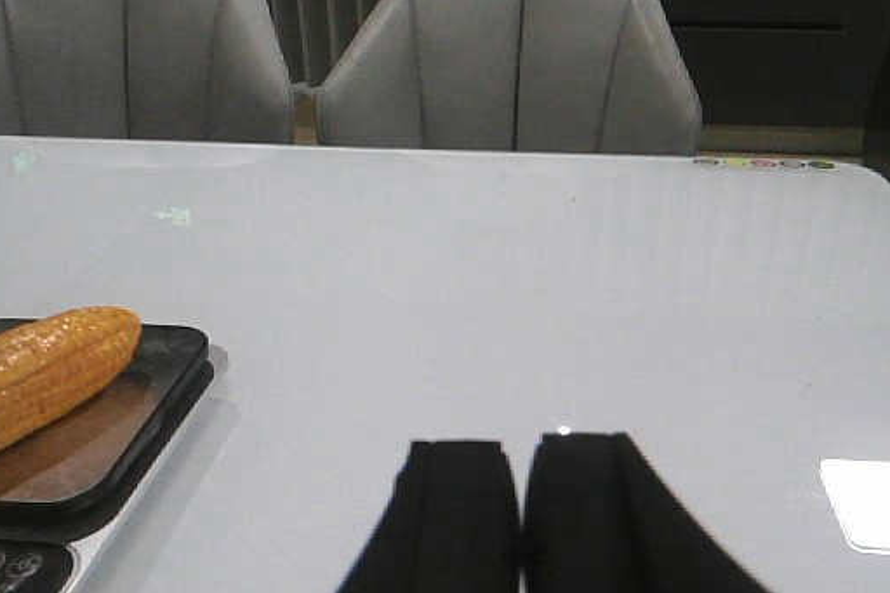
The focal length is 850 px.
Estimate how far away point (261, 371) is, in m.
0.49
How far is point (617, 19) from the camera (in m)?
1.09
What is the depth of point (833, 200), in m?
0.75
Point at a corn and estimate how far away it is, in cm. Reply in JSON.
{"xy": [25, 376], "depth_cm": 36.0}
